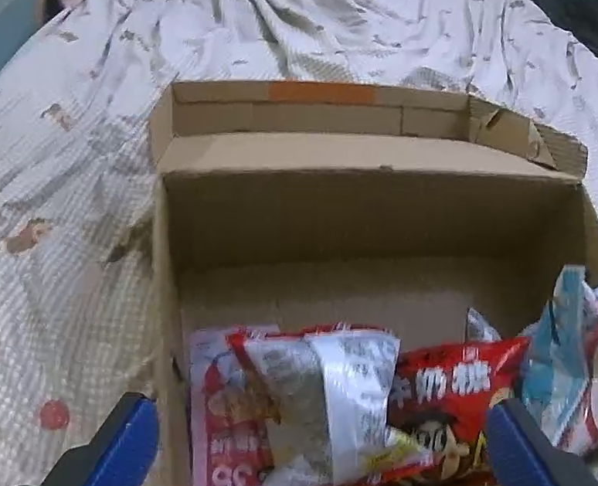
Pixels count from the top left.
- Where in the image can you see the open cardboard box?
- (372, 213)
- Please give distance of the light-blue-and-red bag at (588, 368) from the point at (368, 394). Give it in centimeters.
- 11.4 cm.
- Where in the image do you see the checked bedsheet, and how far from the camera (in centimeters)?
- (24, 321), 31.1 cm
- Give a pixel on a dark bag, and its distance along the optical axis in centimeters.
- There isn't a dark bag in this view.
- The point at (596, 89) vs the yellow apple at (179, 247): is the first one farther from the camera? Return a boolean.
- I can't tell, because I don't see any yellow apple.
